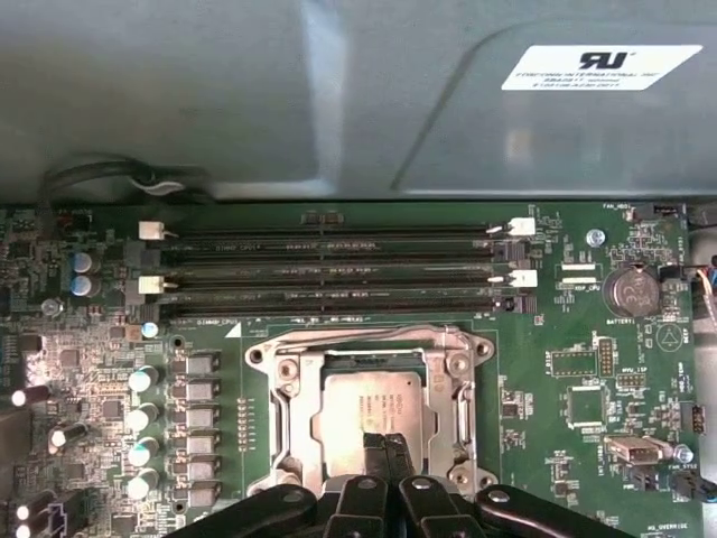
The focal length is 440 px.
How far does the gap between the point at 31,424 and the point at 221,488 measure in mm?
80

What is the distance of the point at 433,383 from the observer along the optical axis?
178mm

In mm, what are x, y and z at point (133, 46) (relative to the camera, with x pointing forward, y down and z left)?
(78, -40, 40)

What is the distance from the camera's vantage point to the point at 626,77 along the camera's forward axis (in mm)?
85

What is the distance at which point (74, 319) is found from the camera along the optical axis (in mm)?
178

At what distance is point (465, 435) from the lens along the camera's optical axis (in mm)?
179

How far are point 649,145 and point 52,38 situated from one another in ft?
0.480

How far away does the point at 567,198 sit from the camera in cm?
19.3

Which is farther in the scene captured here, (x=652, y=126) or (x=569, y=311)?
(x=569, y=311)

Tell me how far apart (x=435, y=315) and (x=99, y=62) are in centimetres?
14.3

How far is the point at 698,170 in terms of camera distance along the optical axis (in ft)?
0.516

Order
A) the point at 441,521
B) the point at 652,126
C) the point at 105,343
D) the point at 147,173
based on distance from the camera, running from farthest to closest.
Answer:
the point at 105,343 → the point at 147,173 → the point at 652,126 → the point at 441,521

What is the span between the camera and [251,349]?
17.9cm

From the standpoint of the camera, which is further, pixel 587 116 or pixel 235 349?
pixel 235 349

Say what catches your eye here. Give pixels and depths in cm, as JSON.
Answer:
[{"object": "coin battery", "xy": [630, 289], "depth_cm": 18.6}, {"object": "cpu cover", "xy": [294, 416], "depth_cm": 17.5}, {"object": "grey case wall", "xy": [337, 91], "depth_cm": 9.3}]

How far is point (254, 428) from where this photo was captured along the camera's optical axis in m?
0.180

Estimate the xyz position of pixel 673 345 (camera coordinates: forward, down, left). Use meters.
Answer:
(0.193, 0.032, -0.139)

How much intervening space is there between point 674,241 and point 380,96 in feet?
0.561
